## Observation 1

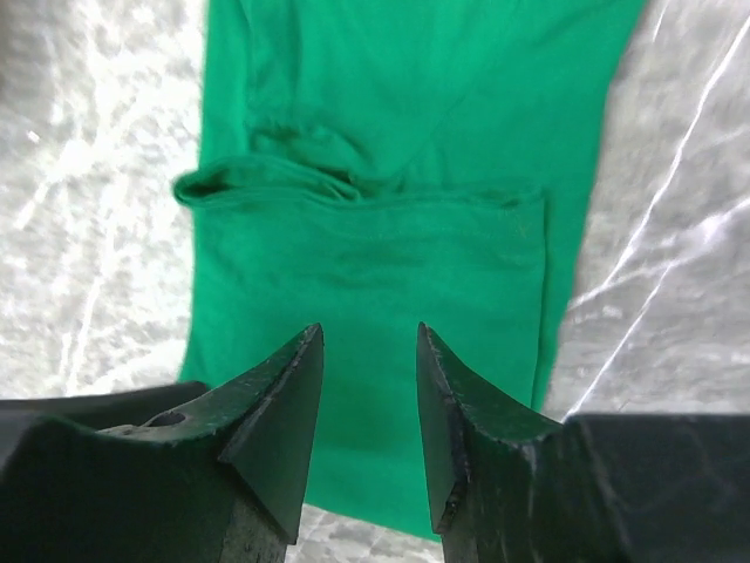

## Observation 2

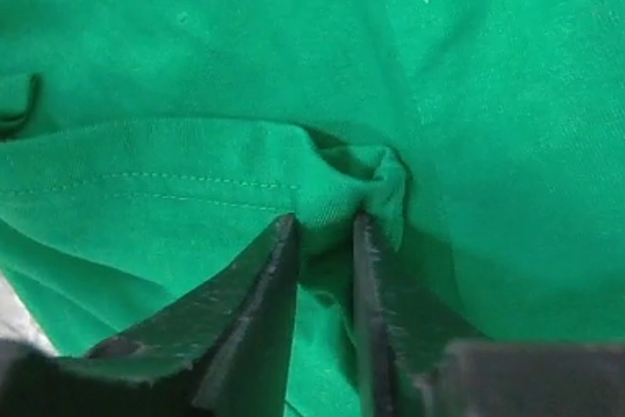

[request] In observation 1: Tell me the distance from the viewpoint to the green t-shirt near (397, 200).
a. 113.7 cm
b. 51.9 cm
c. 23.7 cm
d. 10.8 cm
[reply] c
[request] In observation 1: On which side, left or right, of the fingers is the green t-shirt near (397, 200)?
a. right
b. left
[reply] a
